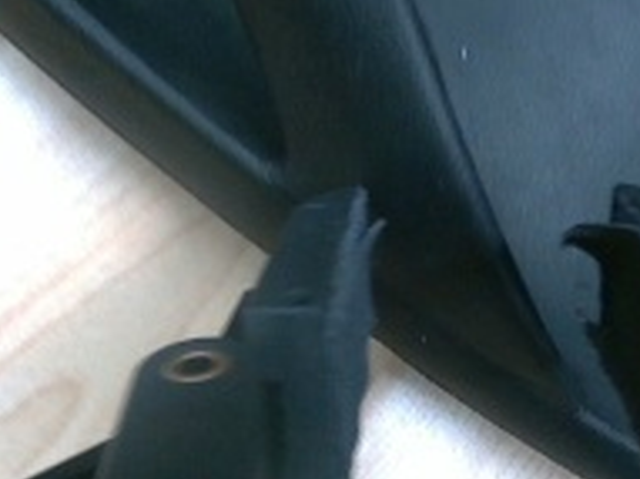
Query: Find out if the point at (196, 21) is farther than 6 cm from the camera
True or false?
Result: True
Query: Tell me the distance between the camera and the point at (591, 467). (in centimetres)
Result: 13.0 cm
Query: Please tell me the depth of the point at (433, 437) as seen from the camera. (in centimetres)
Result: 14.1 cm
